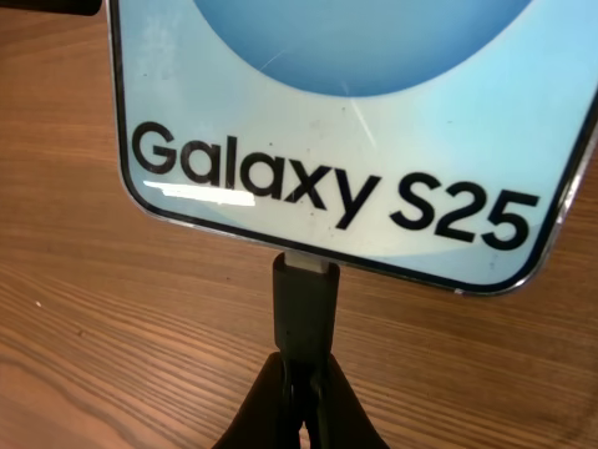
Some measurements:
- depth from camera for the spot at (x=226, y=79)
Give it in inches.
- About 2.8 in from the camera.
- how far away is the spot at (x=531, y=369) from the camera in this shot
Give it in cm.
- Roughly 23.8 cm.
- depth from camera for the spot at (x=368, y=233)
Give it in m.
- Around 0.081 m.
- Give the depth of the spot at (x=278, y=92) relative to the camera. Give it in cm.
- The depth is 7.0 cm.
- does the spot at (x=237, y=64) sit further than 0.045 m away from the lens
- Yep
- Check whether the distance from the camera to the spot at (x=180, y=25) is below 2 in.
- Nope
